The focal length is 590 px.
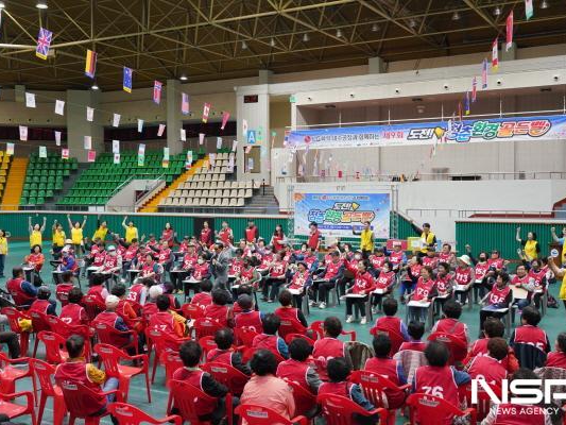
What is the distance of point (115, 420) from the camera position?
6.33 meters

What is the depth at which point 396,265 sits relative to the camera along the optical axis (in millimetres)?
15639

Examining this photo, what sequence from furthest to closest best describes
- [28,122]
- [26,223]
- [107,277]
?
[28,122] > [26,223] > [107,277]

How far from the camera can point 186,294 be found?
1525 cm

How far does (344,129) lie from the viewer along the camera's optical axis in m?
27.4

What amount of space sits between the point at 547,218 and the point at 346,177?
11.5 metres

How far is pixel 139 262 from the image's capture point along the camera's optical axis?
53.6 feet

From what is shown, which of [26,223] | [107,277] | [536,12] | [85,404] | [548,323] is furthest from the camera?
[26,223]

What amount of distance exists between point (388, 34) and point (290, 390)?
96.7 feet

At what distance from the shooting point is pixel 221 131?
39.7 meters

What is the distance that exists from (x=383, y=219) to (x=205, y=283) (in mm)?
13937

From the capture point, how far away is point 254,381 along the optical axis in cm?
563

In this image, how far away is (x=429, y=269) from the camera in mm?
12459

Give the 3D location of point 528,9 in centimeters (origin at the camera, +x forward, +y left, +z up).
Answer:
(1414, -584, 484)

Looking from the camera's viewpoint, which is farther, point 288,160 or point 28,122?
point 28,122

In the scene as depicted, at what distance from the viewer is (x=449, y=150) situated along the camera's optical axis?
30320 mm

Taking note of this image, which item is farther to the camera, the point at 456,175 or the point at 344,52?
the point at 344,52

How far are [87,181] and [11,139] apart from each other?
796 centimetres

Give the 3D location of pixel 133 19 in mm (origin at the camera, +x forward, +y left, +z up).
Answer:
(29404, 7433, 9568)

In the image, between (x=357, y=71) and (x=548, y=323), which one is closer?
(x=548, y=323)

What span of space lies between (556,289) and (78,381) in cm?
1537

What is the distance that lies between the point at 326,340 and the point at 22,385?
16.3ft

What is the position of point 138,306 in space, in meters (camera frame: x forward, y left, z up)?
(10.01, 2.44, -1.59)
